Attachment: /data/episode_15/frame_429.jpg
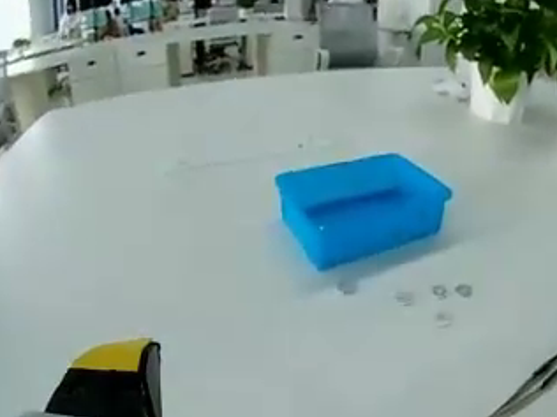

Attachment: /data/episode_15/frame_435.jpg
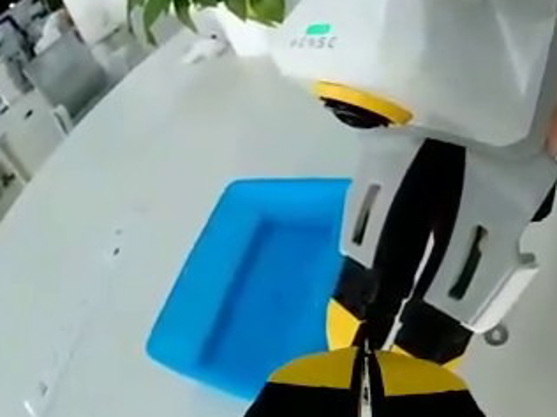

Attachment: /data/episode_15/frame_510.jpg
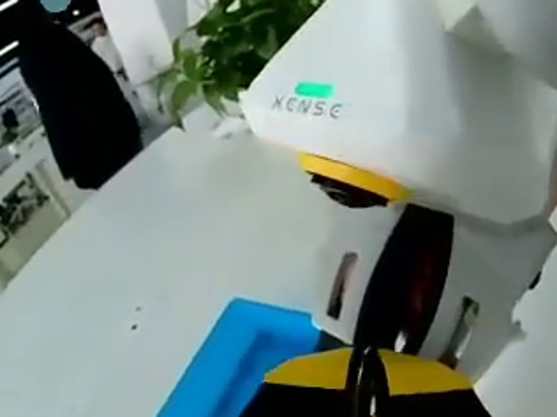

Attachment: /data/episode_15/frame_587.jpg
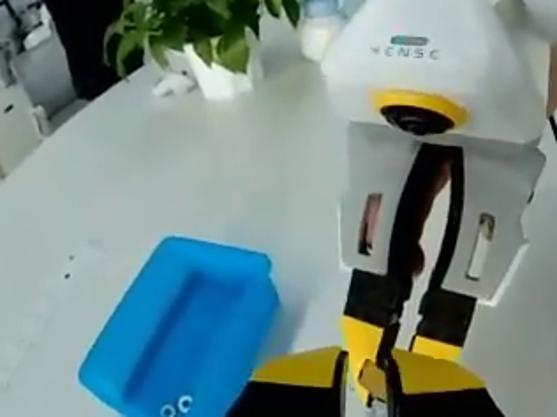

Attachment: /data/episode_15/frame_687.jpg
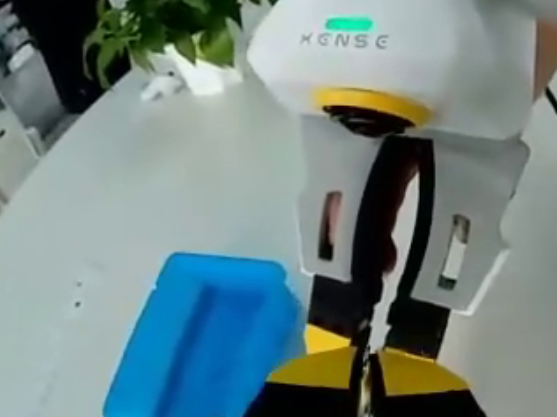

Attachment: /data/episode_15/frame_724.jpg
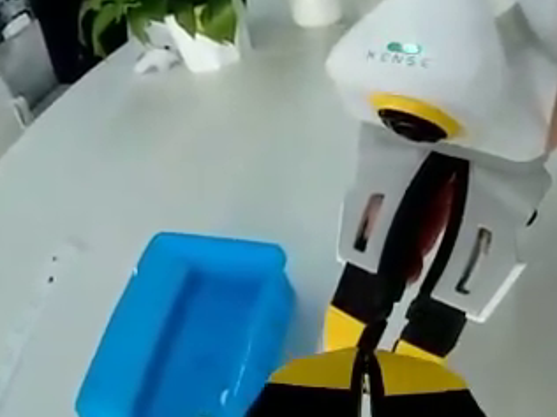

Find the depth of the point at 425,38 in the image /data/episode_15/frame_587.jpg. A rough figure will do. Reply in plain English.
Roughly 4 inches from the viewpoint.
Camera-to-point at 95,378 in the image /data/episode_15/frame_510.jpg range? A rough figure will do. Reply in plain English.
17 inches.
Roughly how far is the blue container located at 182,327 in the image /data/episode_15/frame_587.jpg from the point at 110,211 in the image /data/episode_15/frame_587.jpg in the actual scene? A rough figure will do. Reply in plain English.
Close to 10 inches.
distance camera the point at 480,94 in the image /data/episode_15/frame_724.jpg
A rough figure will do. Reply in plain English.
I'd say 4 inches.
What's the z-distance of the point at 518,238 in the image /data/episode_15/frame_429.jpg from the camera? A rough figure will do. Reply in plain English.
Around 14 inches.
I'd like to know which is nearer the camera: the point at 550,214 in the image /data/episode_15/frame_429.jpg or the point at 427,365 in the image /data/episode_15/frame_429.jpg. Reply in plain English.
The point at 427,365 in the image /data/episode_15/frame_429.jpg, by the look of it.
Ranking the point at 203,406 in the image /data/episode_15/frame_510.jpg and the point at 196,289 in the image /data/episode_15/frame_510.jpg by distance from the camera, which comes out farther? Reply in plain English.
Farther: the point at 196,289 in the image /data/episode_15/frame_510.jpg
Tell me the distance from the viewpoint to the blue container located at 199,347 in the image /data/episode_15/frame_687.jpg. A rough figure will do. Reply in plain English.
The depth is 13 inches.
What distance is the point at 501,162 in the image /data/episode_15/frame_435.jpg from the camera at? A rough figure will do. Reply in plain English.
Somewhere near 4 inches.
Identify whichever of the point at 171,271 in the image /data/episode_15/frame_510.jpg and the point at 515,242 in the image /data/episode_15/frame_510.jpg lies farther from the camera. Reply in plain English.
The point at 171,271 in the image /data/episode_15/frame_510.jpg is the more distant one.
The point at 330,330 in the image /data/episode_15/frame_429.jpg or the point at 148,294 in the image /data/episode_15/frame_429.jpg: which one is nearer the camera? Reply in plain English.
Looks like the point at 330,330 in the image /data/episode_15/frame_429.jpg.
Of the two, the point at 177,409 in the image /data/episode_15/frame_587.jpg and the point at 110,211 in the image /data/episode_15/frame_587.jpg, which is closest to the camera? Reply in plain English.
The point at 177,409 in the image /data/episode_15/frame_587.jpg is closer.
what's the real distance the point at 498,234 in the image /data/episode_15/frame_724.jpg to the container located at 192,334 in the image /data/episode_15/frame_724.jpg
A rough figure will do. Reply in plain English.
My estimate is 10 inches.
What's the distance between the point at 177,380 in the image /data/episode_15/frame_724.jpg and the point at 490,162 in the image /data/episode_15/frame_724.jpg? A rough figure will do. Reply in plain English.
approx 11 inches
